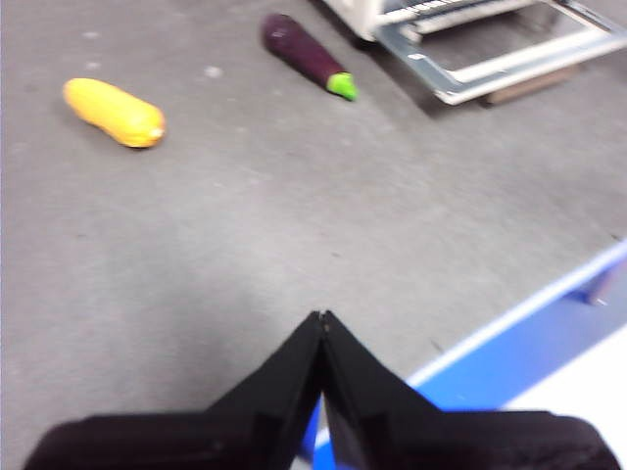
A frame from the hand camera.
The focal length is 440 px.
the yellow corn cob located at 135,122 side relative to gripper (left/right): Left
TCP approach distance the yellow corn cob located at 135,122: 0.356 metres
